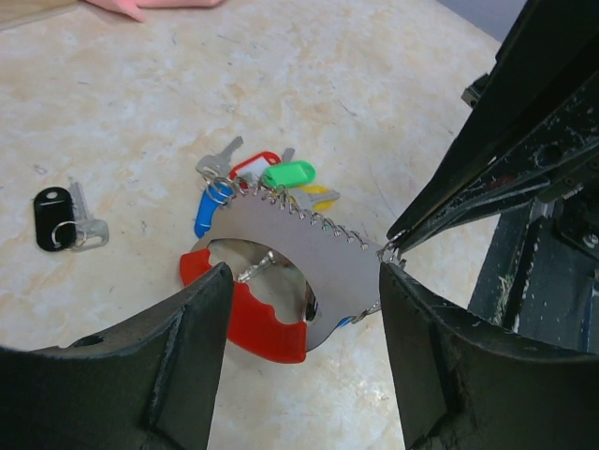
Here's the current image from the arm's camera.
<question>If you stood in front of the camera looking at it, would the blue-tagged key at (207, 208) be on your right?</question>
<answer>yes</answer>
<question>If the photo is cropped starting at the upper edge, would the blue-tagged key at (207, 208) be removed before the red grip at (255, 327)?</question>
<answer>yes</answer>
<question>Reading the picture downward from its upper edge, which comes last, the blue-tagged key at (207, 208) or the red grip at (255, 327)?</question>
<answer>the red grip</answer>
